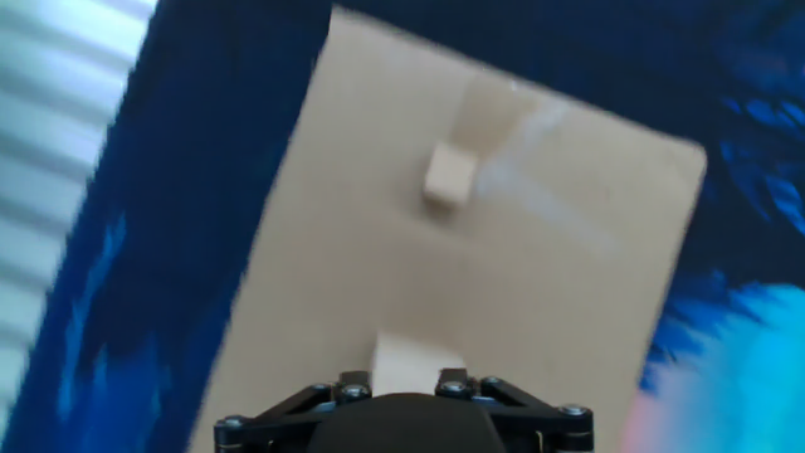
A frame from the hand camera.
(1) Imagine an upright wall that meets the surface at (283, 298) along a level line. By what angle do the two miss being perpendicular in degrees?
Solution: About 3 deg.
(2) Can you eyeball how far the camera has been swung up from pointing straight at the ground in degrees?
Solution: About 3 deg.
